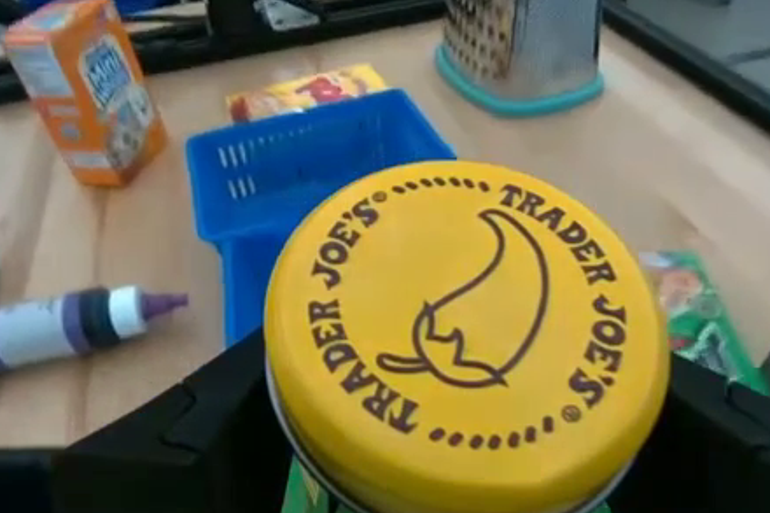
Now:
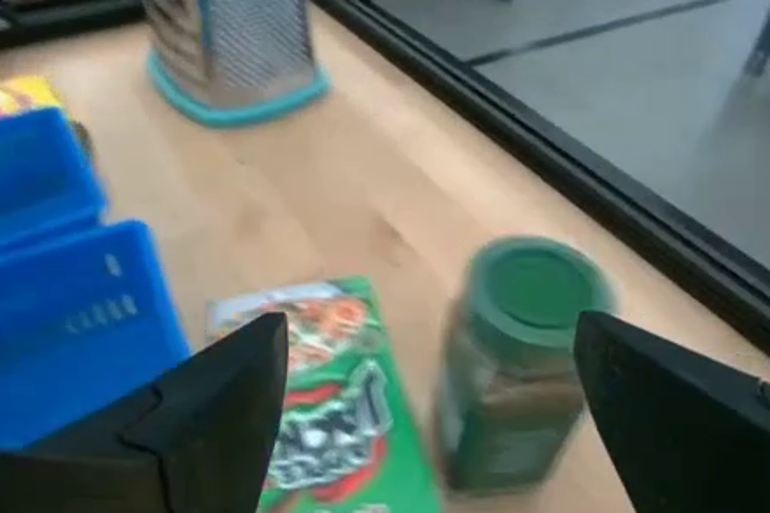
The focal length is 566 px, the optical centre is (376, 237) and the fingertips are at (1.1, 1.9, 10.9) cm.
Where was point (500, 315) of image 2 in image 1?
out of view
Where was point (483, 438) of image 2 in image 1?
out of view
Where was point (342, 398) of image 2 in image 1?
[693, 350]
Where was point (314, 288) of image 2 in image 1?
[649, 257]
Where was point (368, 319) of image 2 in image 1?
[703, 288]
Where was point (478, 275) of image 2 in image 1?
out of view
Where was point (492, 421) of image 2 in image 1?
out of view
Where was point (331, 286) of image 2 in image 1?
[664, 258]
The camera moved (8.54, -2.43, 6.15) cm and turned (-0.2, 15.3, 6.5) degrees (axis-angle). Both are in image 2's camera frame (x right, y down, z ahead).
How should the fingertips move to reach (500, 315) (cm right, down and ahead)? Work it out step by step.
In image 1: out of view, so can't triangulate
Estimated depth: about 16.1 cm
Right of the camera = (x - centre x) * depth / focal length = (500 - 376) * 16.1 / 566 = 3.5 cm
Down from the camera = (y - centre y) * depth / focal length = (315 - 237) * 16.1 / 566 = 2.2 cm
Offset = (right, down, depth) - fingertips = (3.5, 2.2, 16.1) - (1.1, 1.9, 10.9) = (2.4, 0.3, 5.2) cm
Between the fingers? no
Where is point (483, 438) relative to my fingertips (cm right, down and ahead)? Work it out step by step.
In image 1: out of view, so can't triangulate
Estimated depth: about 19.0 cm
Right of the camera = (x - centre x) * depth / focal length = (483 - 376) * 19.0 / 566 = 3.6 cm
Down from the camera = (y - centre y) * depth / focal length = (438 - 237) * 19.0 / 566 = 6.7 cm
Offset = (right, down, depth) - fingertips = (3.6, 6.7, 19.0) - (1.1, 1.9, 10.9) = (2.5, 4.8, 8.1) cm
Between the fingers? no
